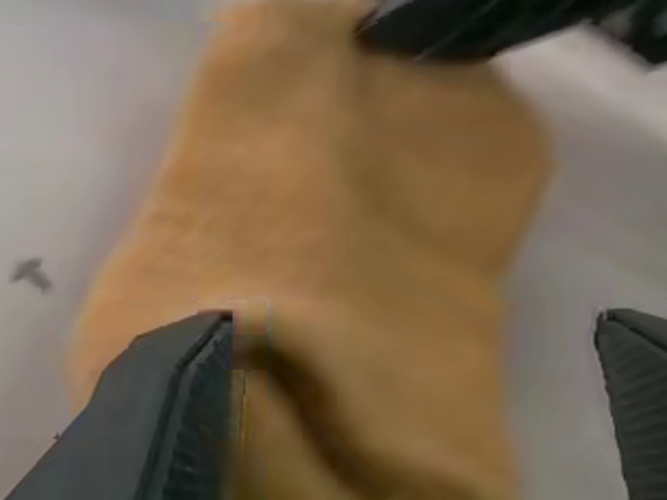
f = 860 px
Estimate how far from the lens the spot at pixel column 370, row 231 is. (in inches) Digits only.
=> 7.2
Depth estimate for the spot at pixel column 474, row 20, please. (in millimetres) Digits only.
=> 214
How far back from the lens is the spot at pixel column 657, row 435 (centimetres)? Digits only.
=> 8.6
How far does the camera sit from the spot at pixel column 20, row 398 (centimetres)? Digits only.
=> 14.2
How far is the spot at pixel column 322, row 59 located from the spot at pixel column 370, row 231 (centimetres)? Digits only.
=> 4.9
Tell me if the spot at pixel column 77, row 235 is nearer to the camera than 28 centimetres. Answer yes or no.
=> Yes.
